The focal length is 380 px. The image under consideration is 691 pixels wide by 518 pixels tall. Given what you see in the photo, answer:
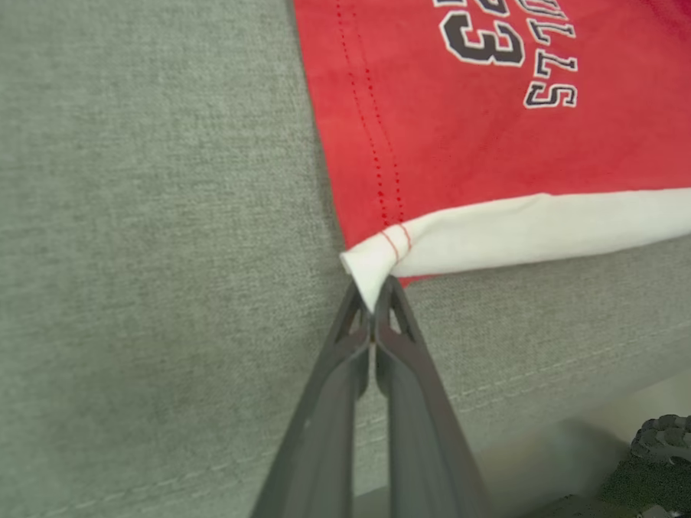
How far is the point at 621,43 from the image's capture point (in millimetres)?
138

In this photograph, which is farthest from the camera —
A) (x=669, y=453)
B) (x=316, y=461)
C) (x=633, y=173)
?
(x=669, y=453)

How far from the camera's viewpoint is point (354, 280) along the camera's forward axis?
9.7 cm

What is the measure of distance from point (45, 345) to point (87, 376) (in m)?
0.011

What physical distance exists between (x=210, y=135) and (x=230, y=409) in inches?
2.75

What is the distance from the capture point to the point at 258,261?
9.8cm

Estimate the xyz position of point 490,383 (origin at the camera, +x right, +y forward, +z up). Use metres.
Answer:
(0.046, 0.118, -0.040)

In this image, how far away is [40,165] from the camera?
0.281ft

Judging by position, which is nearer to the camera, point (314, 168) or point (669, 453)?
point (314, 168)

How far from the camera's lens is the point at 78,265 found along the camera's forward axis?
0.087 metres

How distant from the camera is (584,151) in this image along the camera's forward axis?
12.6 centimetres

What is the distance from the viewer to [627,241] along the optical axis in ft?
0.415

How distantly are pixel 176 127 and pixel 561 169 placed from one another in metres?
0.120

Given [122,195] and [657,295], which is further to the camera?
[657,295]

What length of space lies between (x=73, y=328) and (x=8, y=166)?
0.039 metres

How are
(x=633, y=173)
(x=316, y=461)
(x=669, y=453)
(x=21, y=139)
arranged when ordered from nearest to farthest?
1. (x=316, y=461)
2. (x=21, y=139)
3. (x=633, y=173)
4. (x=669, y=453)

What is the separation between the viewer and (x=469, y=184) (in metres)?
0.113

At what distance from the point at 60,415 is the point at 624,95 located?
205mm

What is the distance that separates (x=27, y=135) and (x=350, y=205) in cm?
7.7

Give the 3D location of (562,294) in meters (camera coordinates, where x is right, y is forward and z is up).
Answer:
(0.074, 0.123, -0.012)

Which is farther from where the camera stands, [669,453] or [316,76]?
[669,453]

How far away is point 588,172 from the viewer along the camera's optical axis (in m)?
0.126

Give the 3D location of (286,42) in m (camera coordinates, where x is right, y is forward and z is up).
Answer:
(-0.017, 0.103, 0.061)
